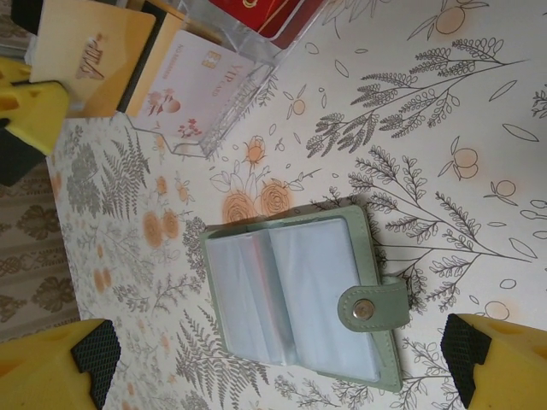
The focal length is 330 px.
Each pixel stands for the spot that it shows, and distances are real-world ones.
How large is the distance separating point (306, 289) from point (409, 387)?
7.7cm

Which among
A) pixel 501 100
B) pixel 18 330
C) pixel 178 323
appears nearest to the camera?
pixel 501 100

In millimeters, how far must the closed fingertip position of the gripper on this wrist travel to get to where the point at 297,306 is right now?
125

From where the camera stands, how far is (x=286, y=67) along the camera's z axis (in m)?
0.208

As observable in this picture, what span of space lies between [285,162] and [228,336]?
5.84 inches

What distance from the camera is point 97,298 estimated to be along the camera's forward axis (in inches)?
20.56

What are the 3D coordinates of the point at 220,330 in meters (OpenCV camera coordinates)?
(-0.047, 0.107, 0.282)

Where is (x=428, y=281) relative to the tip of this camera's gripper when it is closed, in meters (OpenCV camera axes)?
(0.075, 0.003, 0.073)

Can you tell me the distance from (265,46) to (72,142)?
414mm

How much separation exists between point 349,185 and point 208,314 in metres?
0.193

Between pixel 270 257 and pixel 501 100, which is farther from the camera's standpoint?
pixel 270 257

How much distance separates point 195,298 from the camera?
32.0 cm

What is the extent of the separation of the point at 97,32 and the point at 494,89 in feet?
0.647

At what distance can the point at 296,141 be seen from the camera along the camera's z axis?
0.211 meters

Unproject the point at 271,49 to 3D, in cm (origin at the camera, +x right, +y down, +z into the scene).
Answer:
(-0.3, -10.0, 21.3)

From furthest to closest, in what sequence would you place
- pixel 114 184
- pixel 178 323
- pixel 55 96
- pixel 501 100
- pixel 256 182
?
pixel 114 184 > pixel 178 323 > pixel 256 182 > pixel 55 96 > pixel 501 100

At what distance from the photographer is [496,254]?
14.4cm

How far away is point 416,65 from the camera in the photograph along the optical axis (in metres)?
0.156

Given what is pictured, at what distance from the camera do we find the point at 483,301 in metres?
0.150

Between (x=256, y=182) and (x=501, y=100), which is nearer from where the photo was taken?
(x=501, y=100)

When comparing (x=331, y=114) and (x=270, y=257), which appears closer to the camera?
(x=331, y=114)

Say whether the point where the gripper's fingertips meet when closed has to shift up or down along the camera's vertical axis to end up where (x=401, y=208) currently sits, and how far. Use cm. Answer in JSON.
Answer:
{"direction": "up", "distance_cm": 3.3}

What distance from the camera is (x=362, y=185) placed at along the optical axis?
0.183 m

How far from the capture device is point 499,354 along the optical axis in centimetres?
7.1

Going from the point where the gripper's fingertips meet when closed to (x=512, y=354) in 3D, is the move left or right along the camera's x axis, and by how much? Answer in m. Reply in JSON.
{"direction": "right", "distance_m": 0.047}

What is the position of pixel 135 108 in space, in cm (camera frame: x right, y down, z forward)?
(-9.6, -6.6, 22.8)

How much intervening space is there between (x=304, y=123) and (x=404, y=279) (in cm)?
10.7
